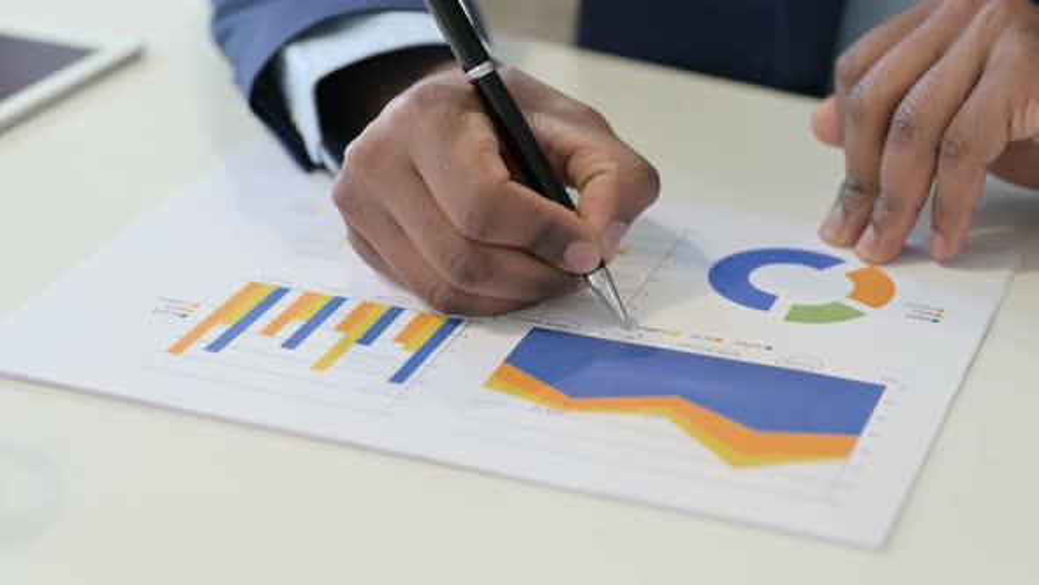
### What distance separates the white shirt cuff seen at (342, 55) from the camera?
72.3 centimetres.

